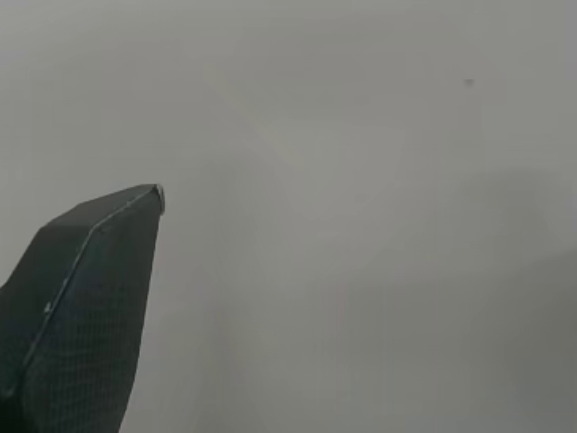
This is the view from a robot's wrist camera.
**Question:** Estimate how far the spot at (466, 303) lies from the spot at (91, 238) in the physical scene.
**Answer:** 2.4in

**Question:** Estimate how far the spot at (365, 408) lies from the spot at (127, 252) in the physical scene.
**Answer:** 1.8in

**Question:** Estimate how far the spot at (89, 398) lies from the spot at (387, 275) in the physical scene.
**Answer:** 2.2in

**Question:** Estimate depth: the spot at (127, 252).
**Answer:** 3.3in

**Question:** Let me know the depth of the spot at (89, 398).
**Answer:** 2.8in

**Question:** What depth does the camera see the spot at (387, 275) at?
**Answer:** 4.3in

**Question:** What distance separates the spot at (365, 408) from the camera?
**Answer:** 4.1in

